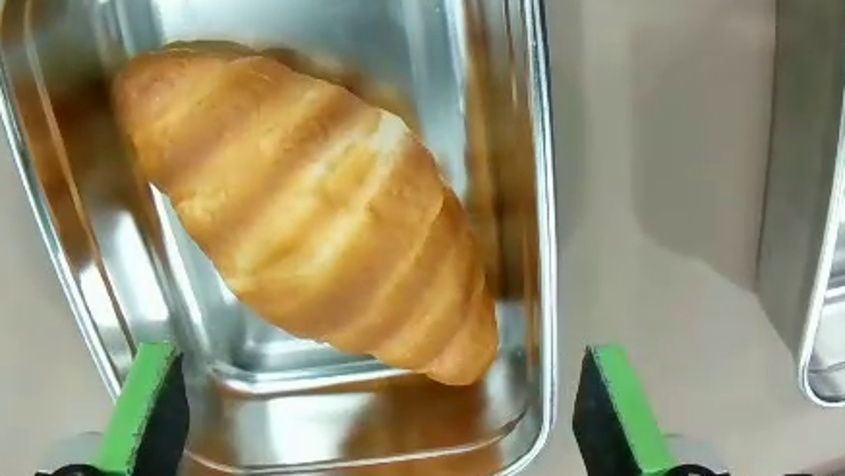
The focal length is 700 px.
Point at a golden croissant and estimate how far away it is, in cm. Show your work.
Position in the image: (325, 215)
Opposite edges: (225, 282), (412, 135)
Size in the image = sqrt((412 - 225)**2 + (282 - 135)**2) = 238 px
Actual size ~ 6.5 cm
Distance from the camera = focal length * actual size / size in the image = 700 * 6.5 / 238 = 19.1 cm
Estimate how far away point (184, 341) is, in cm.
23.3
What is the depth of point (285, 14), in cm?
20.0
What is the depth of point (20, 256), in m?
0.23
